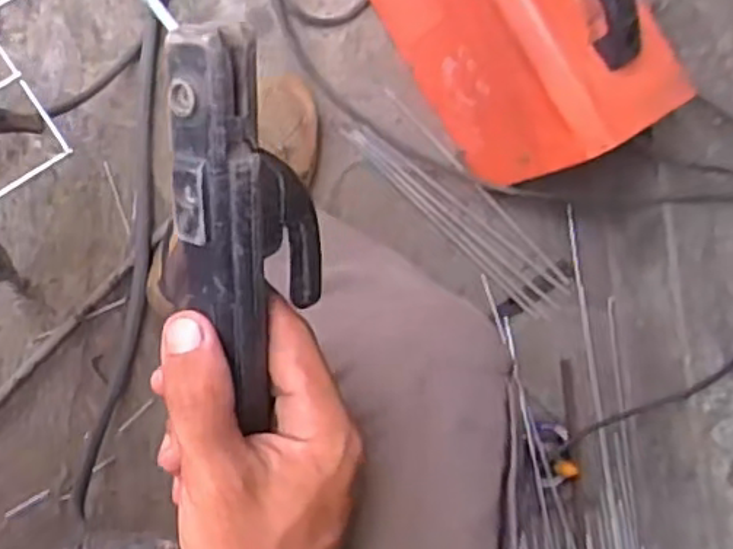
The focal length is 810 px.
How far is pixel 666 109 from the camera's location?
78.3 cm

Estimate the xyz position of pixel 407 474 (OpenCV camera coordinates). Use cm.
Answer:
(1.6, 8.8, 37.0)

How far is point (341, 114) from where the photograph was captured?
2.917 feet

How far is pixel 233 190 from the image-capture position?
27.2 centimetres

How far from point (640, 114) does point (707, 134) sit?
17.8 centimetres

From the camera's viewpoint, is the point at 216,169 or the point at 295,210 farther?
the point at 295,210

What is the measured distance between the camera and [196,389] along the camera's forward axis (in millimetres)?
281

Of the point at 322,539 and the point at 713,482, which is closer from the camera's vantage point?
the point at 322,539

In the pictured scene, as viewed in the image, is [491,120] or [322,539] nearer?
[322,539]

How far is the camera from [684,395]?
915mm

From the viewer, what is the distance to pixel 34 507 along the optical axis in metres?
0.762

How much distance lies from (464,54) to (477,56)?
0.055 feet

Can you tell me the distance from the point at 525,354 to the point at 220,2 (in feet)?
1.706

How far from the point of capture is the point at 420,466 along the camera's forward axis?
37.3 centimetres

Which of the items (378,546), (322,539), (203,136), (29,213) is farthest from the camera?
(29,213)

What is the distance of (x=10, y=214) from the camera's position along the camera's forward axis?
2.562 feet

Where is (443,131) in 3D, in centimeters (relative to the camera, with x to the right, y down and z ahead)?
(8.1, -16.1, 93.4)

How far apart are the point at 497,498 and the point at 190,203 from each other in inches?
8.39

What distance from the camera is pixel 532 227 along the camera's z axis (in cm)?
97.4

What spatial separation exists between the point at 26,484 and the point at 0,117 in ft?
1.257

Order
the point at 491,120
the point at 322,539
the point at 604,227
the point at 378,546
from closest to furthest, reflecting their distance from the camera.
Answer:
the point at 322,539
the point at 378,546
the point at 491,120
the point at 604,227

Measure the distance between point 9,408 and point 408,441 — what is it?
0.551 m

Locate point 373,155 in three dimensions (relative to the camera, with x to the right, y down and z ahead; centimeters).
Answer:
(0.4, -13.2, 90.6)
